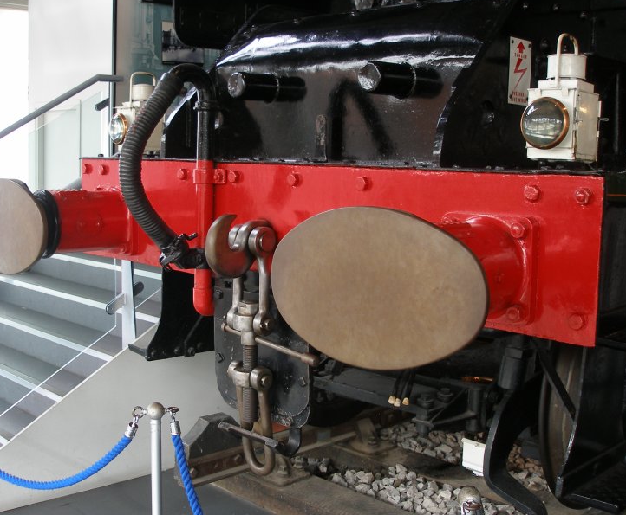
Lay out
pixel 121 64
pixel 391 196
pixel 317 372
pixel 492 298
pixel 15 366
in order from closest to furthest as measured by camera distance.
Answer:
pixel 492 298 → pixel 391 196 → pixel 317 372 → pixel 15 366 → pixel 121 64

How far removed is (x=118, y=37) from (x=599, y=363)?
136 inches

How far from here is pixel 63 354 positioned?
368 centimetres

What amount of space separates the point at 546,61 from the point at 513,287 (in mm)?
799

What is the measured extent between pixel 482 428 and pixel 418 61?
1162 mm

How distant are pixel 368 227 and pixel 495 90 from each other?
76cm

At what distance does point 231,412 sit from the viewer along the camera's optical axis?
3915mm

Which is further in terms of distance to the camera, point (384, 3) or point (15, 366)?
point (15, 366)

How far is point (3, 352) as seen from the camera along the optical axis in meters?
3.92

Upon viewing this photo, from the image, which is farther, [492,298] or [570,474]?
[570,474]

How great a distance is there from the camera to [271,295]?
2385 millimetres

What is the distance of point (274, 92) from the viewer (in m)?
2.50

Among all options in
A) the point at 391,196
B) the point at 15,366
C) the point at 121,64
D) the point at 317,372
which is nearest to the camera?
the point at 391,196

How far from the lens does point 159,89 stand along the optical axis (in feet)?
7.51

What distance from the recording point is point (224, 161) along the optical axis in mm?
2488

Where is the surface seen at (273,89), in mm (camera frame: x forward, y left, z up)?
(2492, 125, 534)

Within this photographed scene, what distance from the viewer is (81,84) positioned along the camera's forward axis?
4330 millimetres

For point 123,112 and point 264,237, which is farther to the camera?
point 123,112

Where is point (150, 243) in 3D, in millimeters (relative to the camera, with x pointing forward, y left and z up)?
(2654, 549, 47)

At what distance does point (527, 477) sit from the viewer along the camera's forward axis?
131 inches

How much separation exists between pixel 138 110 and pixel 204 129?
0.46 m

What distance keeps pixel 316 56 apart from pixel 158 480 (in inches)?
54.5

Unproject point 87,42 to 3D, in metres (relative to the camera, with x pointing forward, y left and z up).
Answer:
(4.98, 1.44, 1.37)
